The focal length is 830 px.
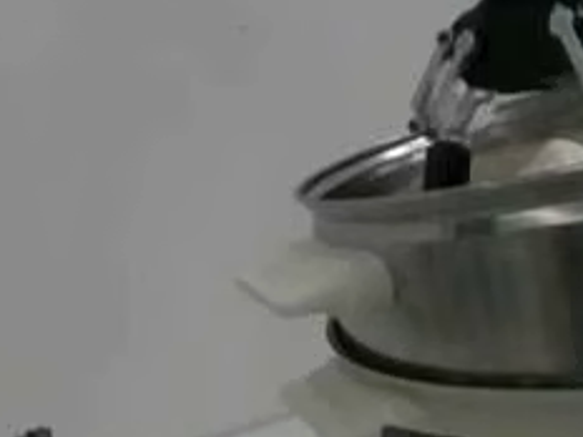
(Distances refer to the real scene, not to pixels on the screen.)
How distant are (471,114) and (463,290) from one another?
5.83 inches

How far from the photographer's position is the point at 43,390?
0.661 metres

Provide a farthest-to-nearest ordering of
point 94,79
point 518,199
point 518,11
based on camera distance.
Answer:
point 94,79, point 518,11, point 518,199

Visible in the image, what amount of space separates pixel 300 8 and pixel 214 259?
217 millimetres

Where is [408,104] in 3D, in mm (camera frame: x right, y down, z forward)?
(96, -96, 730)

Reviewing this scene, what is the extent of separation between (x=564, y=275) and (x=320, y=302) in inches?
3.47

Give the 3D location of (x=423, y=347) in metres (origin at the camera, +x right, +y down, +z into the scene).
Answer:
(0.047, 0.048, 0.315)

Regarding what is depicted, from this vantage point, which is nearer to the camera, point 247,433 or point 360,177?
point 360,177

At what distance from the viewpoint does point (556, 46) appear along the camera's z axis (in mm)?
386

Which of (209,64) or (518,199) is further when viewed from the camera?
(209,64)

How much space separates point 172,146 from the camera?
0.674m

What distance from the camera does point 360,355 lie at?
347 mm

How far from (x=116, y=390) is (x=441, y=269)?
44.6cm

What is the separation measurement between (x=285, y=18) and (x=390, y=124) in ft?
0.416

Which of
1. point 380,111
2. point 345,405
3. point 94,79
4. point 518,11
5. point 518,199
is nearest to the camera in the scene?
point 518,199

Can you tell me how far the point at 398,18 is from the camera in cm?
72.0

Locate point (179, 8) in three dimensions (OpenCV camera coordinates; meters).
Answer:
(-0.091, -0.167, 0.665)

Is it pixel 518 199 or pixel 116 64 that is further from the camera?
pixel 116 64

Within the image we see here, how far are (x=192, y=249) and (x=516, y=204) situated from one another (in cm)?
43.4

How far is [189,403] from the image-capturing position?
70.0cm

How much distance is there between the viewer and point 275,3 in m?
0.688

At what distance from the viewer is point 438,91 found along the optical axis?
16.50 inches

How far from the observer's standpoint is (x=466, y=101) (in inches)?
16.47
